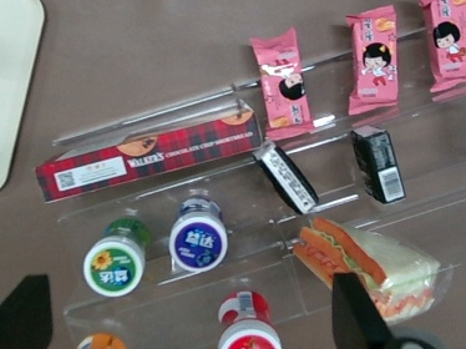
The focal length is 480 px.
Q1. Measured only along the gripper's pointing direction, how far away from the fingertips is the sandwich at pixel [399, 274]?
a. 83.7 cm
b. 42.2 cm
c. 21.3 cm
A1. c

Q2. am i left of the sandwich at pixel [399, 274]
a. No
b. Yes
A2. b

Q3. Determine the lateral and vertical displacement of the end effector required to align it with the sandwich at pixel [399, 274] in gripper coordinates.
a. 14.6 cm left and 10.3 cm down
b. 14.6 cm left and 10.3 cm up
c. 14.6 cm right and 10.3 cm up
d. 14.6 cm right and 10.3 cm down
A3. d

